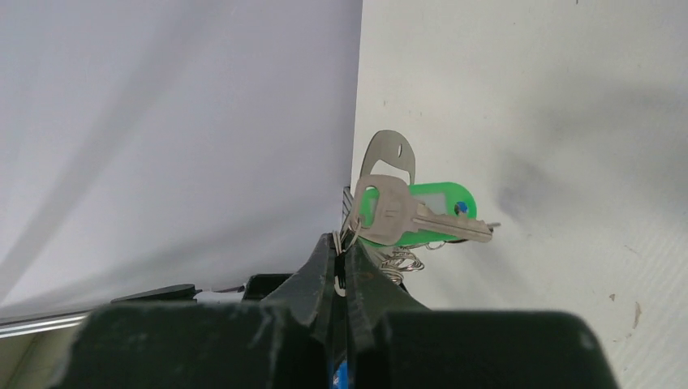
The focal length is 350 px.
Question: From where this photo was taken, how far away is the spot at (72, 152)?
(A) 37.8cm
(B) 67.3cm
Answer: (B)

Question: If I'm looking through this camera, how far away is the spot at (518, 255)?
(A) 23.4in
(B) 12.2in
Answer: (B)

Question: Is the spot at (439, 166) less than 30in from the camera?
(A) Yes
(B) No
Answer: (A)

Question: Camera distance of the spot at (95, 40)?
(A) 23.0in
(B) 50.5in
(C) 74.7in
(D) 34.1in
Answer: (A)

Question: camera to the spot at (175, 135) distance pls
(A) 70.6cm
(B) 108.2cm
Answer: (A)

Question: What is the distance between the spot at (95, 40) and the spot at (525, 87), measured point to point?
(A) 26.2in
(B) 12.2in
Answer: (A)

